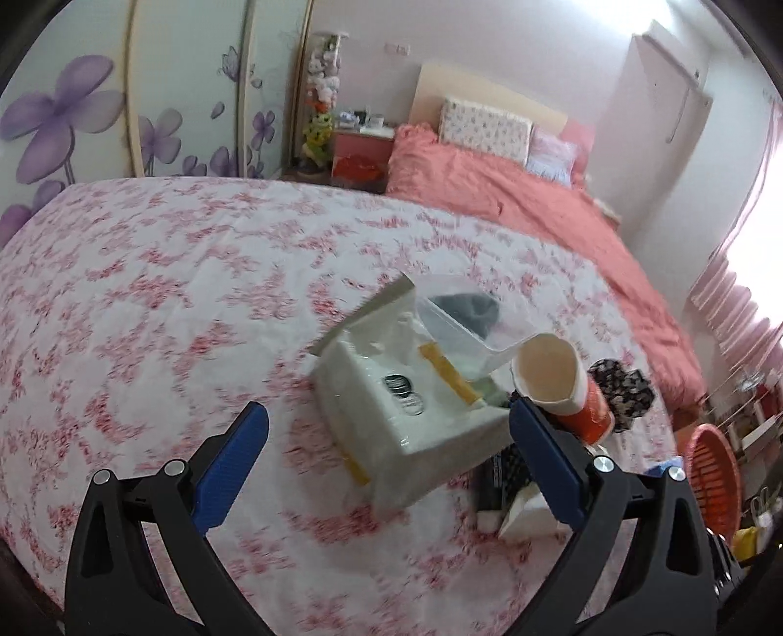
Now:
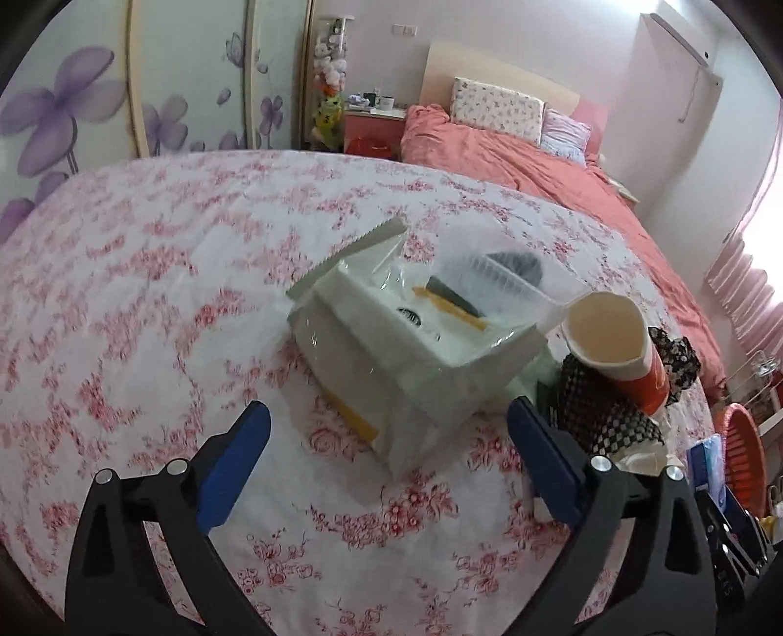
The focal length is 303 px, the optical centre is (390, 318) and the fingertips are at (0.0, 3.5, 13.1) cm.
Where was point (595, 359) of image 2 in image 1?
[536, 398]
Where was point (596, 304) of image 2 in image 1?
[542, 344]
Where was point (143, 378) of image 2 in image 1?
[145, 399]
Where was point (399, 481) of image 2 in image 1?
[363, 492]
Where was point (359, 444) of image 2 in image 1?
[330, 461]
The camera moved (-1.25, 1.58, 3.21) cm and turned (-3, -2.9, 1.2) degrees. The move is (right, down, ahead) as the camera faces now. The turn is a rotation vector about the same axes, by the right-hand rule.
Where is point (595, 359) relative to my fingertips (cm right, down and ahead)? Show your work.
Same point in image 1: (536, 398)
Lens distortion: too large to triangulate
Estimated depth ≈ 14.8 cm
Right of the camera ≈ 12.1 cm
Down from the camera ≈ 2.4 cm
Offset = (right, down, depth) - fingertips = (12.1, 2.4, 14.8) - (0.0, 3.5, 13.1) = (12.1, -1.1, 1.7) cm
Between the fingers? no
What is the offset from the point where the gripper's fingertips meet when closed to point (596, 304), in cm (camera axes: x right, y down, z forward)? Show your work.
Same point in image 1: (542, 344)
Lens distortion: too large to triangulate
Estimated depth ≈ 15.6 cm
Right of the camera ≈ 12.8 cm
Down from the camera ≈ -0.9 cm
Offset = (right, down, depth) - fingertips = (12.8, -0.9, 15.6) - (0.0, 3.5, 13.1) = (12.8, -4.4, 2.5) cm
Between the fingers? no
